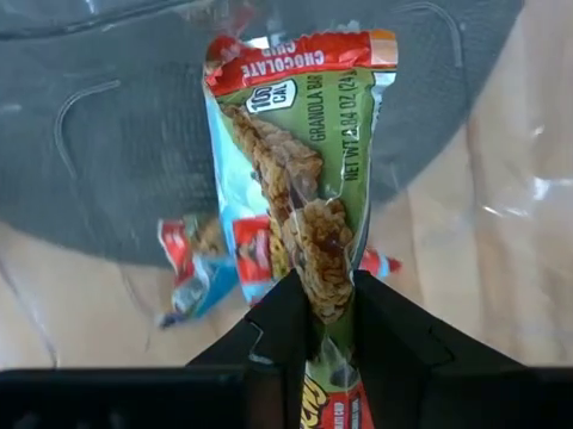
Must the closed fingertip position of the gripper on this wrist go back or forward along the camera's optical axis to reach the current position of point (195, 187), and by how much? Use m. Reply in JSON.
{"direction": "forward", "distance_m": 0.107}

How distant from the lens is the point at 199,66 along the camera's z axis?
19.9cm

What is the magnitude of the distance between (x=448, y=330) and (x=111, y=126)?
0.622 ft

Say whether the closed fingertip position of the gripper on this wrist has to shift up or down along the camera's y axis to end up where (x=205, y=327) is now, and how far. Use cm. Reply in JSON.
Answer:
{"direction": "down", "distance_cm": 5.1}

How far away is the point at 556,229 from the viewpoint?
0.903 feet

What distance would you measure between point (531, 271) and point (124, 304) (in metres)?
0.28

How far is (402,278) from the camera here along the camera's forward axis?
26.2 centimetres

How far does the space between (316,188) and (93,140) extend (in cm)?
16.0

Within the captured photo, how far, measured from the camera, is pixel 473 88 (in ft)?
0.76

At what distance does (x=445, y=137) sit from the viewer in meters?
0.24

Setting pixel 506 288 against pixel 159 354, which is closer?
pixel 159 354

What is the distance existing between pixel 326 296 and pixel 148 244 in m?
0.16

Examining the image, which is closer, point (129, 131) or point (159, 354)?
point (129, 131)

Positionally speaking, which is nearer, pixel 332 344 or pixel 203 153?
pixel 332 344

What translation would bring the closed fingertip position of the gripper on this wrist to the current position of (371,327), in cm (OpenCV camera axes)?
(0.6, 0.4, -2.8)

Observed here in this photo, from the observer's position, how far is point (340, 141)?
0.287 ft

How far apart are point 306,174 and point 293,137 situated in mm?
10

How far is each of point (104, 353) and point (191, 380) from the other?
237mm

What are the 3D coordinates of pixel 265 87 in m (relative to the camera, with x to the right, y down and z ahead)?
(-0.005, -0.031, 0.095)

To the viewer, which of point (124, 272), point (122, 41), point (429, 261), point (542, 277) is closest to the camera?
point (122, 41)

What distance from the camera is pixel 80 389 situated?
0.115 ft

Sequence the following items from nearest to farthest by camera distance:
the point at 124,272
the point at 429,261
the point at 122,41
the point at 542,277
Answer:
the point at 122,41 < the point at 124,272 < the point at 429,261 < the point at 542,277

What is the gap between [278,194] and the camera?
0.09 m

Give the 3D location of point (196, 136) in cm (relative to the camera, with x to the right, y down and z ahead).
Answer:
(-4.8, -4.2, 20.8)

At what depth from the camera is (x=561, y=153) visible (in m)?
0.26

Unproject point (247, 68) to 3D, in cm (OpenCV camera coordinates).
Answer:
(-1.0, -3.6, 9.6)

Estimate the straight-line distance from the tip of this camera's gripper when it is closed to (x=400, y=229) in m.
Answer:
0.15
